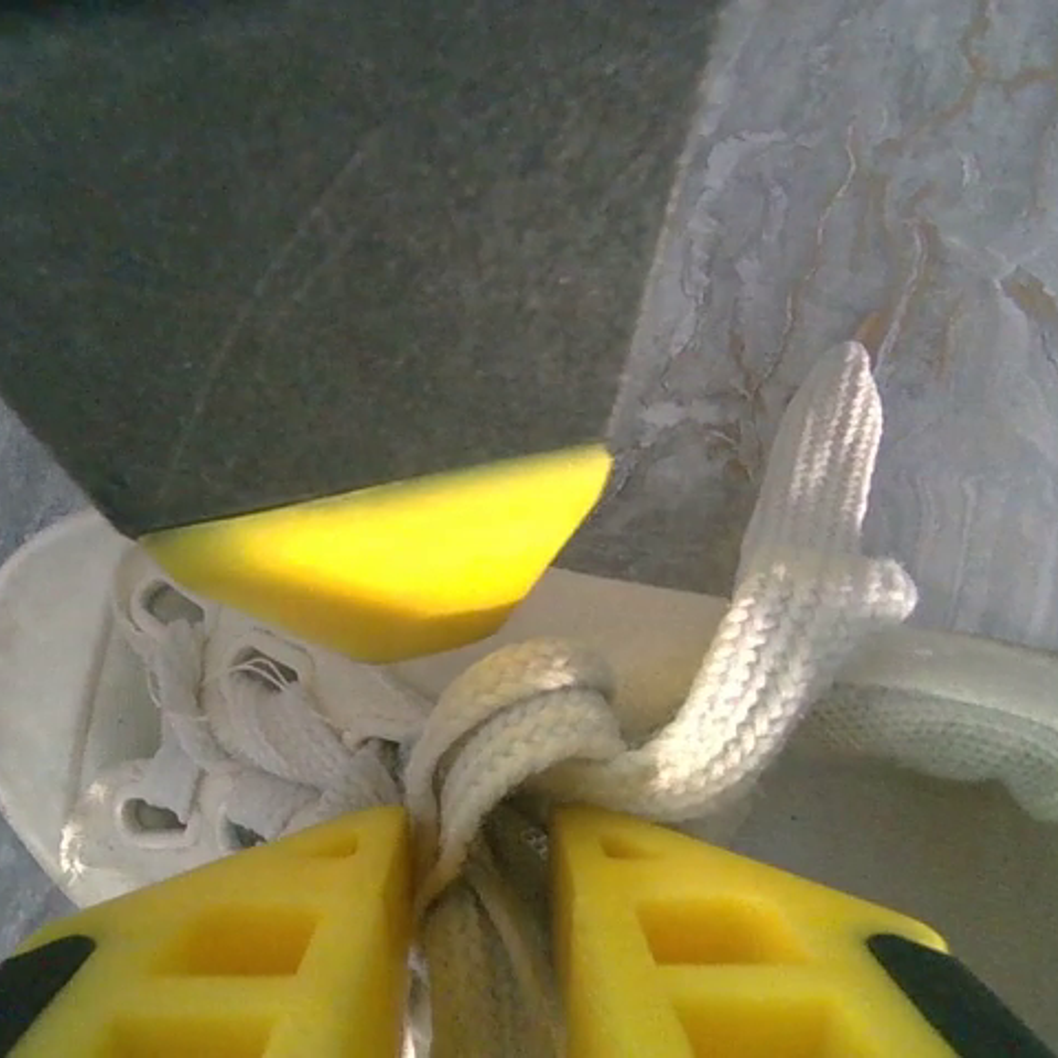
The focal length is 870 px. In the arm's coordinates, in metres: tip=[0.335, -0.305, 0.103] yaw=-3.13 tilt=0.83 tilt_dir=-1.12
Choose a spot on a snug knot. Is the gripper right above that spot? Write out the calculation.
Snug knot: pixel (512, 717)
Spot straight below the gripper: (479, 855)
Offset right in the image ~ 0.007 m
Offset up in the image ~ 0.014 m
Image right, in the arm's axes = (cos(yaw), sin(yaw)) = (cos(-3.13), sin(-3.13)) = (-1.000, -0.012)
Image up, in the arm's axes = (-sin(yaw), cos(yaw)) = (0.012, -1.000)
Move = offset right * image right + offset up * image up = 0.007 * (-1.000, -0.012) + 0.014 * (0.012, -1.000) = (-0.007, -0.014) m
New position = tip + move = (0.335, -0.305) + (-0.007, -0.014) = (0.328, -0.319) m
Distance to move = sqrt((-0.007)**2 + (-0.014)**2) = 0.016 m
Lined up (within 0.02 m)? 0.016 < 0.02, so yes
